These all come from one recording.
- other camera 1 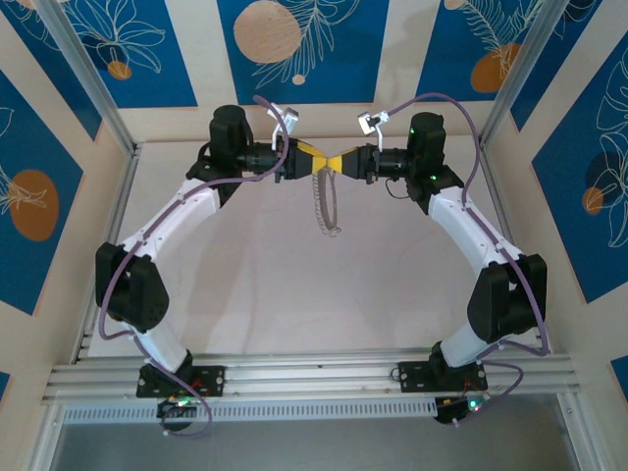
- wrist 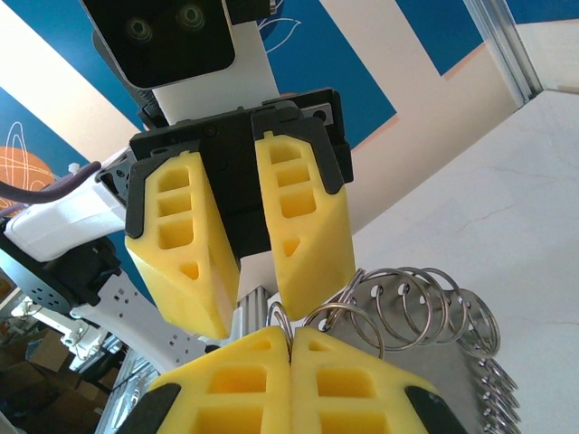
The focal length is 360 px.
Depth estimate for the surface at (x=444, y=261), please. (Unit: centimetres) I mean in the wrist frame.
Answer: It's roughly 54.7 centimeters from the lens.
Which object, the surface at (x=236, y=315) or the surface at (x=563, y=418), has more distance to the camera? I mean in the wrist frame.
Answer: Looks like the surface at (x=236, y=315).
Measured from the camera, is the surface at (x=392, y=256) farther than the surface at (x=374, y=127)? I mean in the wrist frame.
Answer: Nope
